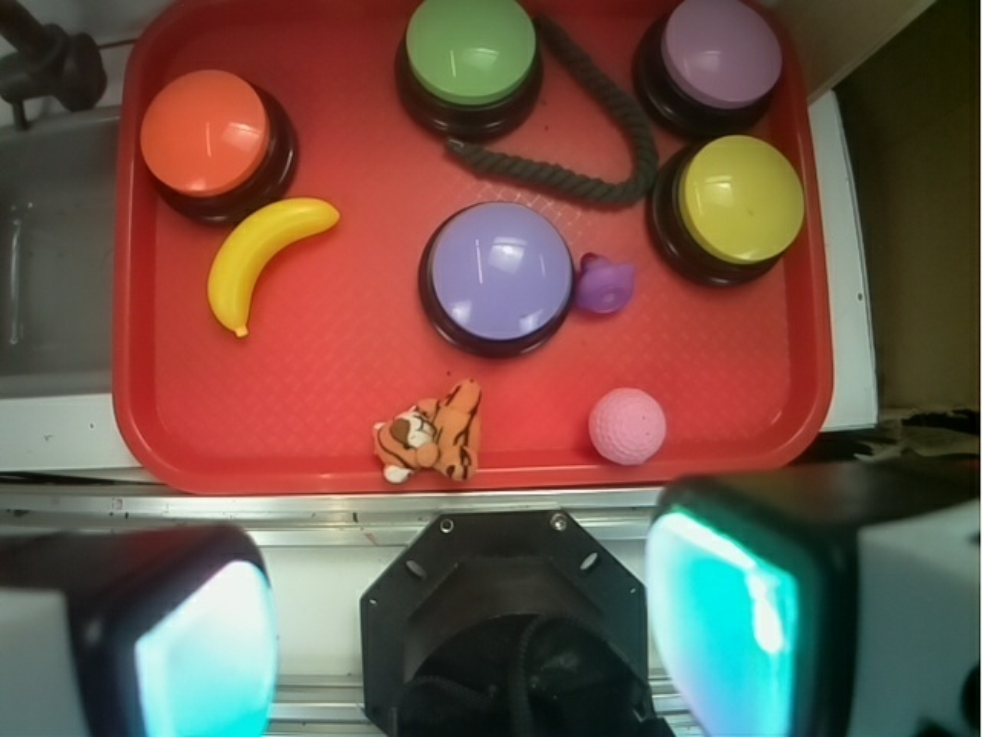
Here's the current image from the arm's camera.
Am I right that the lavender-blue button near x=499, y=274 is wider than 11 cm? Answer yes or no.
no
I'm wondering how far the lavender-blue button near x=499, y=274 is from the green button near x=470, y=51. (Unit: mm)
About 128 mm, straight-line.
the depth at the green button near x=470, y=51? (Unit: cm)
Close to 27.4 cm.
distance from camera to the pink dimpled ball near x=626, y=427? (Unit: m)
The camera is 0.268 m from the pink dimpled ball near x=626, y=427.
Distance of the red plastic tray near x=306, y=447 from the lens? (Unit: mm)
299 mm, roughly.
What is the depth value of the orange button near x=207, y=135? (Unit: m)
It's 0.267 m away.
